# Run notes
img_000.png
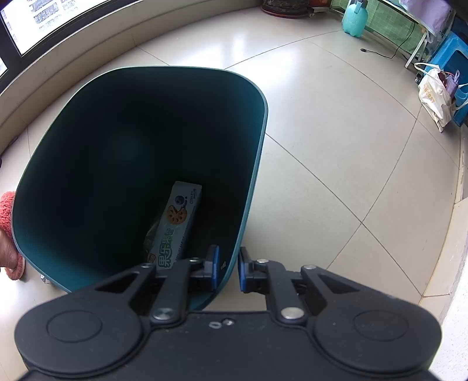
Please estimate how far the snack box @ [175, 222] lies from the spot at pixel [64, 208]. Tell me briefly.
I get 182 mm.
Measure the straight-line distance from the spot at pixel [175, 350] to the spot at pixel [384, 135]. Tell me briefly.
Straight line: 742 mm.
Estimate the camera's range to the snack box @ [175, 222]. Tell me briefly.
About 342 mm from the camera.
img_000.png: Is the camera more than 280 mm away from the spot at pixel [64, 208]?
no
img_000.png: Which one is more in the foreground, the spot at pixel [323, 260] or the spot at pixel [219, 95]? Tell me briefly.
Looks like the spot at pixel [219, 95].
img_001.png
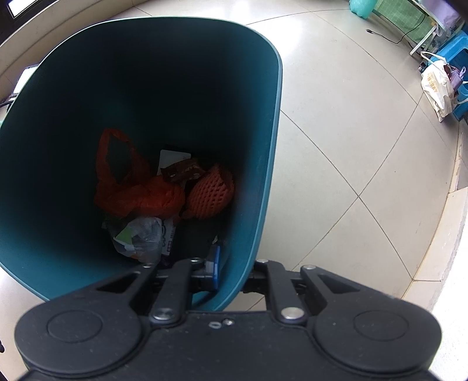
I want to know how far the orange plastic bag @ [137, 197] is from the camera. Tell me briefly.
281 mm from the camera.
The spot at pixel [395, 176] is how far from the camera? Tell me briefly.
About 472 mm from the camera.
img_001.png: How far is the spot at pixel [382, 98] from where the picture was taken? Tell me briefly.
Roughly 550 mm from the viewpoint.
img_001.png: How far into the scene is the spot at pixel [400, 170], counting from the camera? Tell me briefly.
481 mm from the camera.
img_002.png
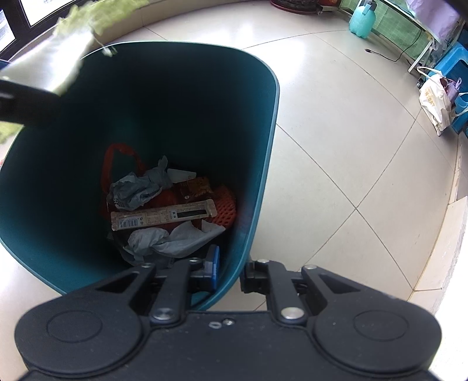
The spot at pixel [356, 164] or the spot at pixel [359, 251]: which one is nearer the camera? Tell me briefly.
Closer: the spot at pixel [359, 251]
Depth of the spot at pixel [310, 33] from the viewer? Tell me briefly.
I'd say 807 mm.
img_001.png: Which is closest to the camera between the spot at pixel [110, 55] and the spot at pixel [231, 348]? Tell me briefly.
The spot at pixel [231, 348] is closer.
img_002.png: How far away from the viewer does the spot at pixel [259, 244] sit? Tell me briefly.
The camera is 441 mm from the spot at pixel [259, 244].
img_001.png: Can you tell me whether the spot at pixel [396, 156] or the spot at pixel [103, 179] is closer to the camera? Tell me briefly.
The spot at pixel [103, 179] is nearer.
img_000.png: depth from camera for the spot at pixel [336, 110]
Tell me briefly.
Depth: 573 mm.
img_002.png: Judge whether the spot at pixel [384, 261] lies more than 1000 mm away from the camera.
no
